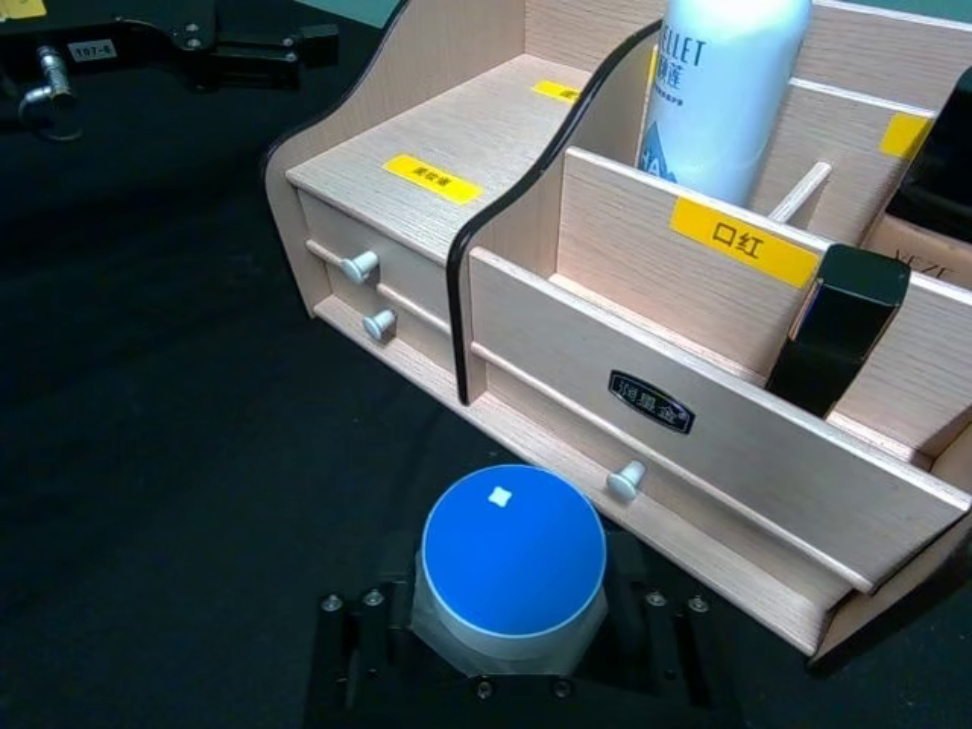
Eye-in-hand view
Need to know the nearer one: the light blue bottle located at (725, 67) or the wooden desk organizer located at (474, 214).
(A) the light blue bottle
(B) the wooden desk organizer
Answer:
(A)
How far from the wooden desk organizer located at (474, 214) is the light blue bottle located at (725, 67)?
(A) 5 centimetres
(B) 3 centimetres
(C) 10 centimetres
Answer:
(C)
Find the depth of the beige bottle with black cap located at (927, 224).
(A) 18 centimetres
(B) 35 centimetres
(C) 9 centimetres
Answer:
(A)
